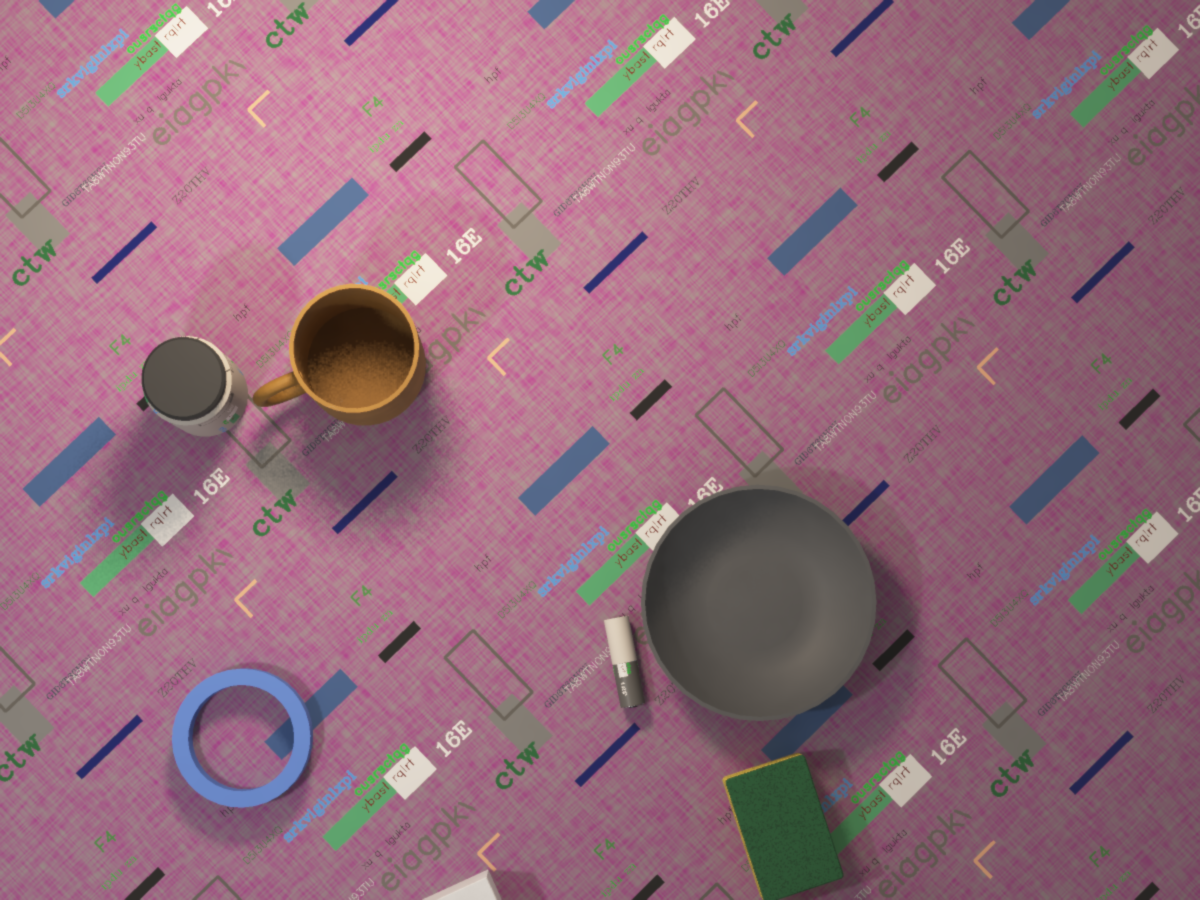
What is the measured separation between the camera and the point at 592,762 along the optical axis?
1889mm

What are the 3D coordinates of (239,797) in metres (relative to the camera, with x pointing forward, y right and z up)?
(1.857, -0.258, -0.249)

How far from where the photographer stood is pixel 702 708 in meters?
1.894

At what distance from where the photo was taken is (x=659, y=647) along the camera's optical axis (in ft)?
6.115

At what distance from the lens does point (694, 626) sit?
6.209ft

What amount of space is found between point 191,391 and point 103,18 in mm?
328

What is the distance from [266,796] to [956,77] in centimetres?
73.3

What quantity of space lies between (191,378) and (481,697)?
0.322 m

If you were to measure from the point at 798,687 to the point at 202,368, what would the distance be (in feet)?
1.592

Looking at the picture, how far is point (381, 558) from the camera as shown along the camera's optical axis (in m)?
1.896

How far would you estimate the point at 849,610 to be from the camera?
188.2 cm

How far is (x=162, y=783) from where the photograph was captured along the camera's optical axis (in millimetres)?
1880

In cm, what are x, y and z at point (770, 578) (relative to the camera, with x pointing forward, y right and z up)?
(189.8, 12.5, -9.4)

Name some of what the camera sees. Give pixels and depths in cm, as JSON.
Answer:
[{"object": "sponge", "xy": [783, 827], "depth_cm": 185.4}, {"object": "mug", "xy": [352, 357], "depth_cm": 190.1}]

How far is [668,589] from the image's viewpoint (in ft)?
6.178
